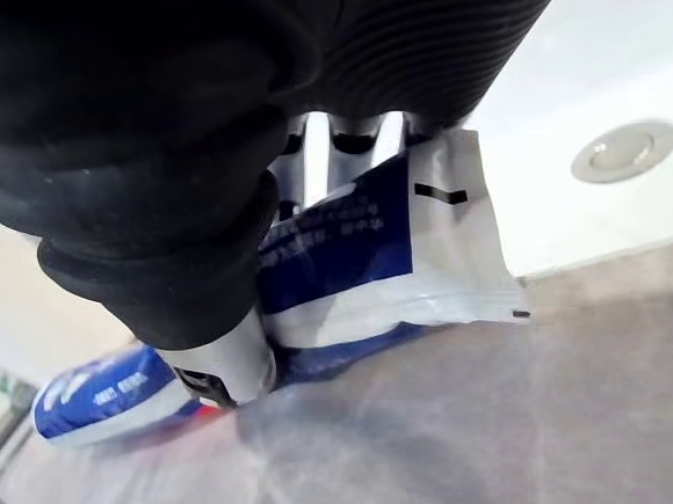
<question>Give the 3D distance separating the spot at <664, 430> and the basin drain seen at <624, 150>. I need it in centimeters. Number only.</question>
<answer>28.7</answer>
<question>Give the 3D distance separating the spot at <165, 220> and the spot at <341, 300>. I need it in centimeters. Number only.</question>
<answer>5.8</answer>
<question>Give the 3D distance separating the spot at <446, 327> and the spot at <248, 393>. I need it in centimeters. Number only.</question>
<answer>5.5</answer>
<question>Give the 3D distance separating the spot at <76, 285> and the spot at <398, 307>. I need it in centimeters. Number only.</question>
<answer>7.1</answer>
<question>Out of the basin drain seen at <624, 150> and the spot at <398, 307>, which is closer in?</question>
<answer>spot at <398, 307></answer>
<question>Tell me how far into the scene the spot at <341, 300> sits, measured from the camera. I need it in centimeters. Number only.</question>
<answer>9.7</answer>
